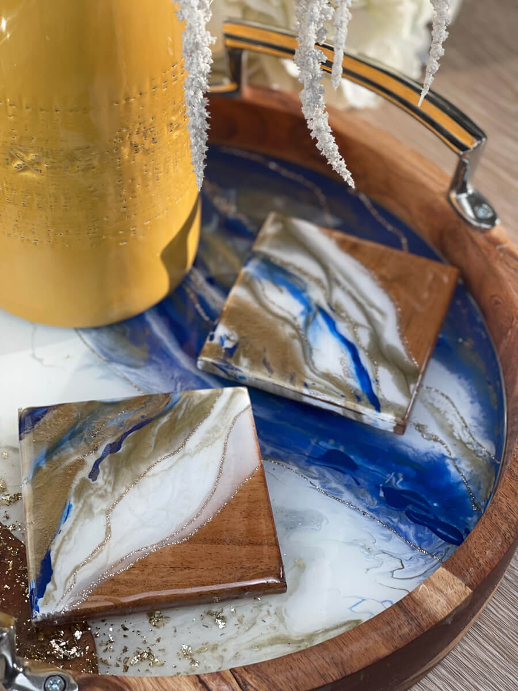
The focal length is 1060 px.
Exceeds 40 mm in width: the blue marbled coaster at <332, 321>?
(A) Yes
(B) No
(A)
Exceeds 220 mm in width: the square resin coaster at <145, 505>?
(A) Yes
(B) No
(B)
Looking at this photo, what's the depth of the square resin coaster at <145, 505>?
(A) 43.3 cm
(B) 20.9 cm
(A)
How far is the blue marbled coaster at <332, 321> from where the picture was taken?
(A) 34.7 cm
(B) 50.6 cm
(B)
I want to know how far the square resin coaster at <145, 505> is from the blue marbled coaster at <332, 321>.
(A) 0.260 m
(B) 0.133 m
(B)
